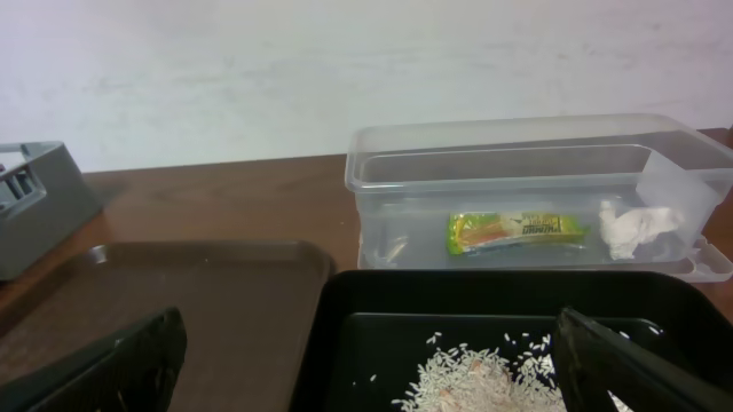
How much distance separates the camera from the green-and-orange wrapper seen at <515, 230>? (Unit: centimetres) 34.4 centimetres.
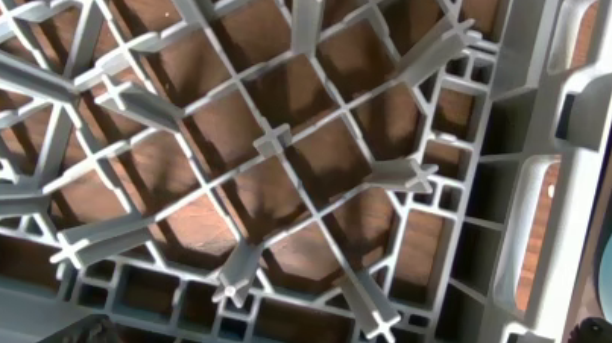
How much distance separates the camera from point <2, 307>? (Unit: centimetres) 22.5 centimetres.
